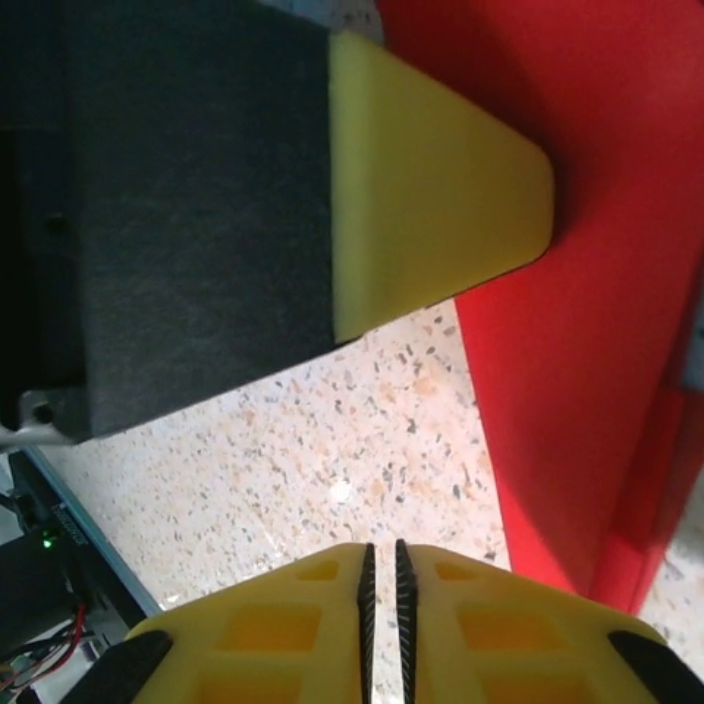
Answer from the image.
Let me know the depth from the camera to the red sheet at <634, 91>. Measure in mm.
About 77 mm.
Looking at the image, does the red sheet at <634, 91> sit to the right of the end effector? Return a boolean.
true
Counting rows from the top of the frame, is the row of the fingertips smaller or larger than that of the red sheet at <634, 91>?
The row number is larger for the fingertips.
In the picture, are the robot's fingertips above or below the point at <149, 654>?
The robot's fingertips appear above the point at <149, 654> in the picture.
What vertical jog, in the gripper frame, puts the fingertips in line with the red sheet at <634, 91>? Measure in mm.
Go 70 mm up.
